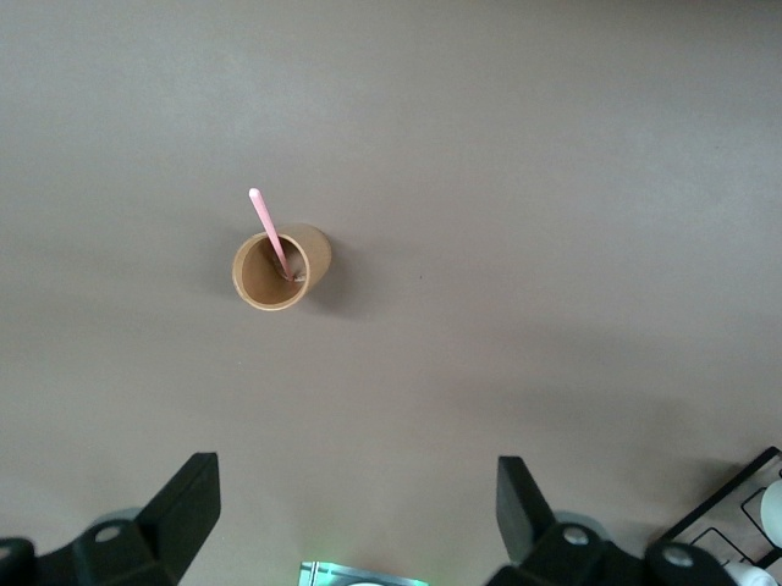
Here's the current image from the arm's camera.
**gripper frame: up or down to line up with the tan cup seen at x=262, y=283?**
up

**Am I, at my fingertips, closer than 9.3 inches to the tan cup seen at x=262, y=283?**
nope

